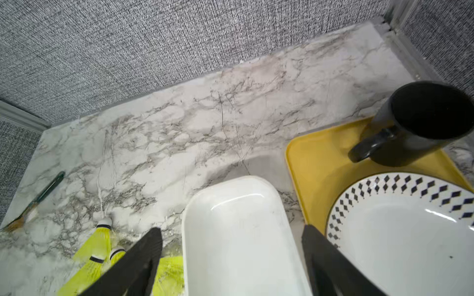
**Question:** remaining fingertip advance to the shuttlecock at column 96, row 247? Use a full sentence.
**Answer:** The gripper's remaining advance to be level with the shuttlecock at column 96, row 247 is 14.7 centimetres.

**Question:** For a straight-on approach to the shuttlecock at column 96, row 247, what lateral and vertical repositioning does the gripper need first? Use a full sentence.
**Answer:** In the plane at right angles to the fingers, the tool must move to align with the shuttlecock at column 96, row 247 by 27.3 centimetres left and 23.6 centimetres down.

